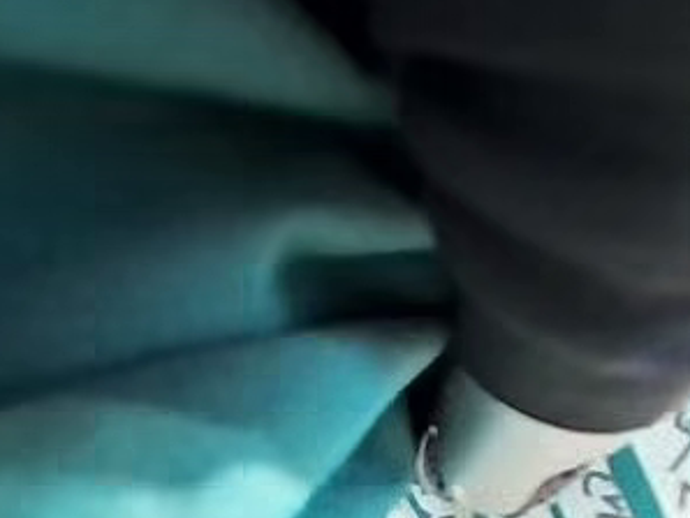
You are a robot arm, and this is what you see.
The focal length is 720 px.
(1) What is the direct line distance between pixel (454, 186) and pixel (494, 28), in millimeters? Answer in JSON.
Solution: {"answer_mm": 18}
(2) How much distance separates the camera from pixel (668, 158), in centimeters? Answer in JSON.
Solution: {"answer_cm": 7.3}
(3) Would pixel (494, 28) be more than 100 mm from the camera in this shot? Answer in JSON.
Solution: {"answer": false}
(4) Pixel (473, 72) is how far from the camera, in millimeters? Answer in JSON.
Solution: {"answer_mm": 84}
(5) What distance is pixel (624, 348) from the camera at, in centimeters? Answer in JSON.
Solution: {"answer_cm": 9.0}
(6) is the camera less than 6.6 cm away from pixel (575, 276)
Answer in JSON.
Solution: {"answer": false}
